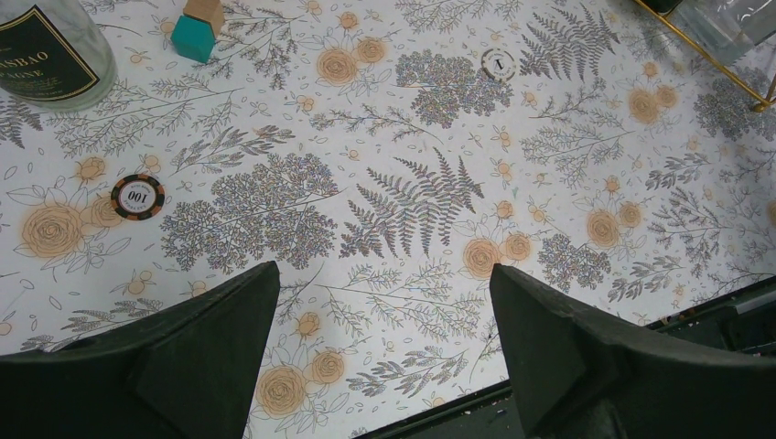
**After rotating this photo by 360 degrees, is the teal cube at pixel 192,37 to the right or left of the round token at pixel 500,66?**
left

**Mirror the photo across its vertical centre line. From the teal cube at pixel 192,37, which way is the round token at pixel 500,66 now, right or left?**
left

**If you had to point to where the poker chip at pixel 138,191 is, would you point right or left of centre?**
left

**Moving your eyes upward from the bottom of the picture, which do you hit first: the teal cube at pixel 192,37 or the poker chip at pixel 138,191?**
the poker chip

